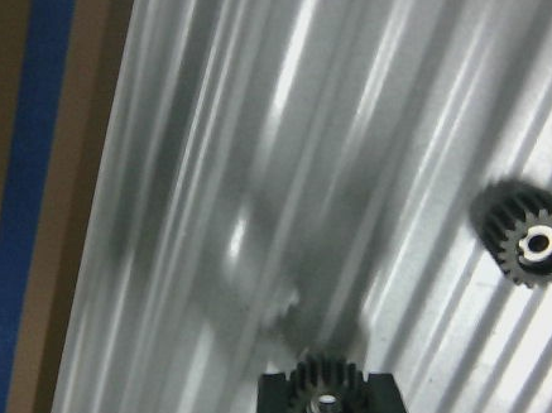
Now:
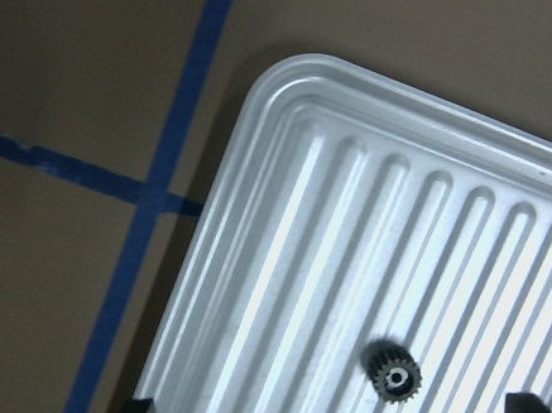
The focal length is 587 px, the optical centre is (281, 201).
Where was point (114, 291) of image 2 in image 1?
[28, 109]
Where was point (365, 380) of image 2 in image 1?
[477, 250]
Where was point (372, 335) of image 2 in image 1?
[489, 172]
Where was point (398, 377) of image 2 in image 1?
[542, 241]
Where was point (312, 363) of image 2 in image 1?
[383, 222]
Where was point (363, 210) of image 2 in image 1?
out of view
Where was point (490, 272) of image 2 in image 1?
out of view
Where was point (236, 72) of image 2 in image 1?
out of view
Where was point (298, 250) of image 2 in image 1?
[351, 12]
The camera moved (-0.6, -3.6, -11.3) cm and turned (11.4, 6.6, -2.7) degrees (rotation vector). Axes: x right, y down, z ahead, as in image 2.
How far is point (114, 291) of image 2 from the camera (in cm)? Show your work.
Same point in image 1: (28, 109)
Lens distortion: small
Corrected for the turn = (28, 109) rotated by (-11.4, -6.6, 2.7) degrees = (-51, 211)
Disparity in x = -51 - 114 = -165 px
Pixels from centre = -51 - 281 = -332 px
Depth = (focal length * move right - pixels from centre * move ahead) / disparity = (587 * (-0.6) - (-332) * (-11.3)) / (-165) = (-352.2 - 3751.6) / (-165) = -4103.8 / (-165) = 24.9 cm
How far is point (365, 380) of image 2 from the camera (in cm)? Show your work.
Same point in image 1: (477, 250)
Lens distortion: small
Corrected for the turn = (477, 250) rotated by (-11.4, -6.6, 2.7) degrees = (405, 376)
Disparity in x = 405 - 365 = 40 px
Pixels from centre = 405 - 281 = 124 px
Depth = (focal length * move right - pixels from centre * move ahead) / disparity = (587 * (-0.6) - 124 * (-11.3)) / 40 = (-352.2 - (-1401.2)) / 40 = 1049 / 40 = 26.2 cm
